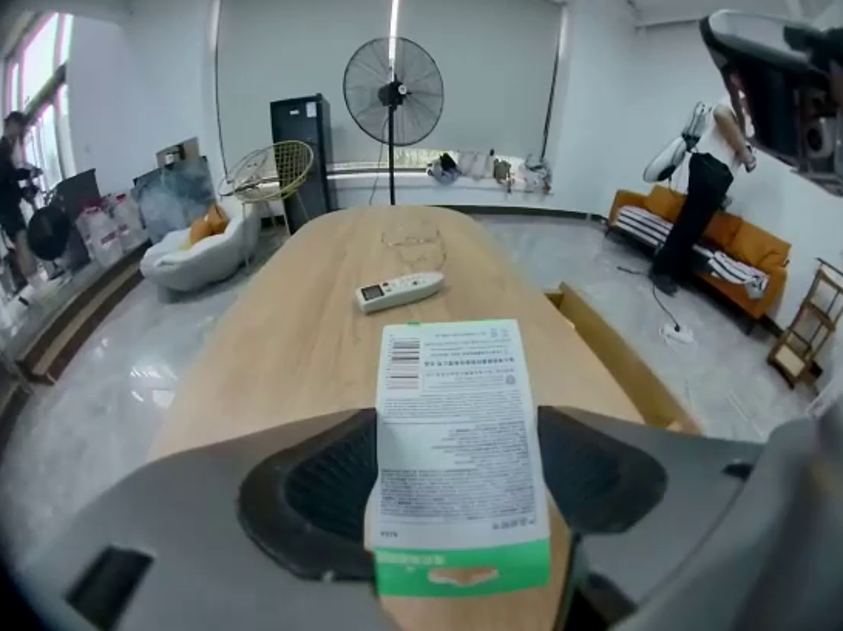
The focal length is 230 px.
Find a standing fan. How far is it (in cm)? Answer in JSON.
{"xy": [391, 90], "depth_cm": 125.5}
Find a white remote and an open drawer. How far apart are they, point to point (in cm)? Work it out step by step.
White remote: pixel (399, 292), depth: about 30.6 cm
Open drawer: pixel (619, 355), depth: about 33.5 cm
Gap in the image plane: about 36.5 cm
Depth gap = 33.5 - 30.6 = 2.9 cm
Straight-line distance = sqrt(gap in the image plane^2 + depth gap^2) = sqrt(36.5^2 + 2.9^2) = 36.6 cm
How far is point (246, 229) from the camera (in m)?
1.072
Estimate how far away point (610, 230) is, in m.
2.155
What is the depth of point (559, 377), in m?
0.234
